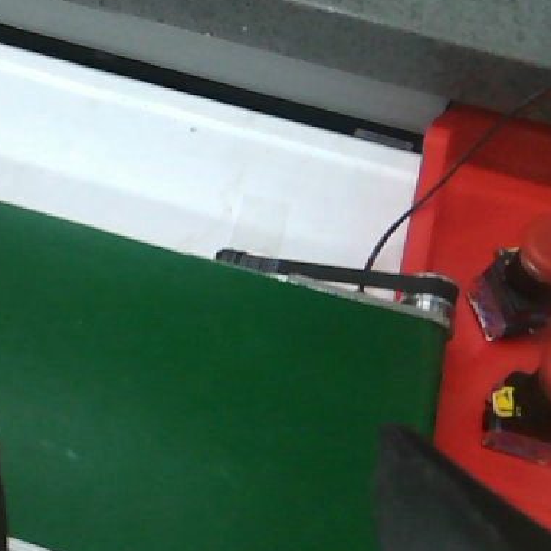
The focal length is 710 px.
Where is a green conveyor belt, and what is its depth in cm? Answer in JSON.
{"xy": [183, 409], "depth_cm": 30.2}
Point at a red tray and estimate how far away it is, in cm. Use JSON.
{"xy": [538, 169], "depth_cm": 44.4}
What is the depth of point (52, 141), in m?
0.455
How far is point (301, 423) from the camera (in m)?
0.301
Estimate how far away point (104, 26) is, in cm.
46.7
